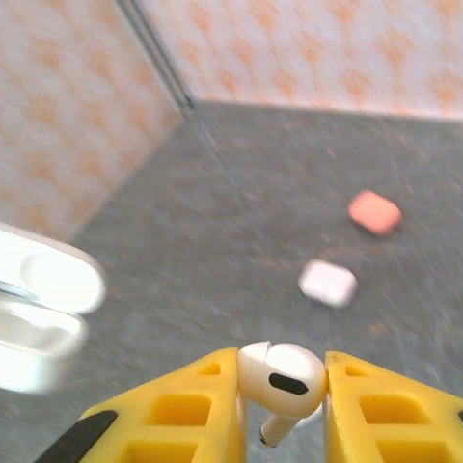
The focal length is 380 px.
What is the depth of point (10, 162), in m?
0.628
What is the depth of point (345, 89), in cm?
63.9
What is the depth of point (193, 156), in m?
0.694
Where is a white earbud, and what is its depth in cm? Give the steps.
Location: (281, 376)
Edge pixels: (266, 343), (299, 419)
Apparent span = sqrt((299 - 266)**2 + (419 - 343)**2) = 83 px
Physical span ~ 1.8 cm
Depth = focal length * physical span / apparent span = 380 * 1.8 / 83 = 8.2 cm
